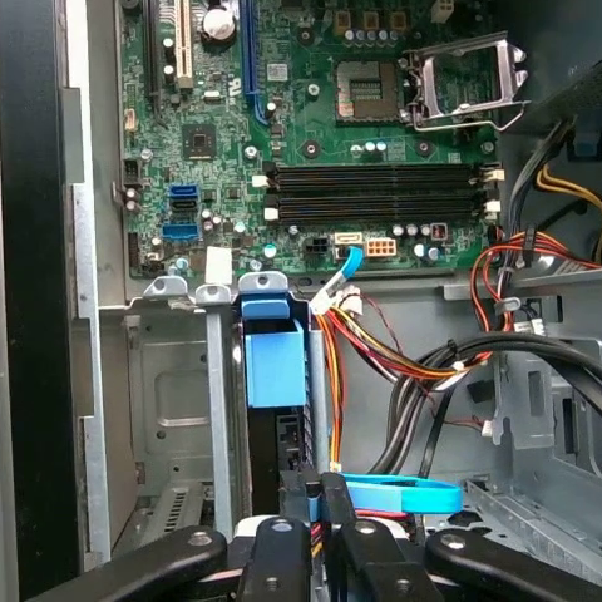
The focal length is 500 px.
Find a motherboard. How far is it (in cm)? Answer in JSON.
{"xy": [276, 143], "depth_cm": 32.4}
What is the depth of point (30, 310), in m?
0.16
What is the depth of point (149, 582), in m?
0.10
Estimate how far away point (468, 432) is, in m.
0.34
